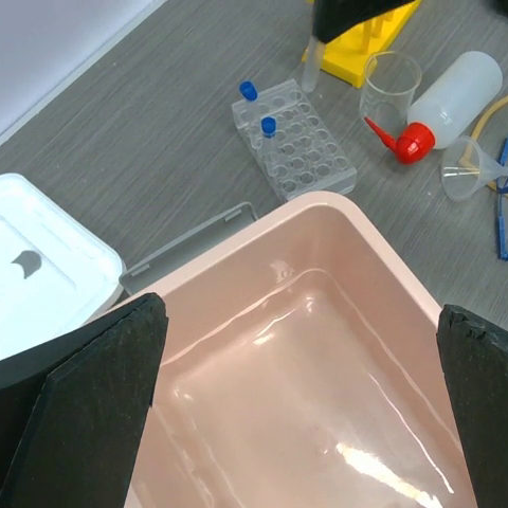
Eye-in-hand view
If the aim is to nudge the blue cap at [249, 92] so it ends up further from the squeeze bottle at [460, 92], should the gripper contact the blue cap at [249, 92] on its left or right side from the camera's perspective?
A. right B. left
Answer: A. right
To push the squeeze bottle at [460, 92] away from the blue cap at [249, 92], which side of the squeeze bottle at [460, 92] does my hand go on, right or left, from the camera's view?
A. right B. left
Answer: B. left
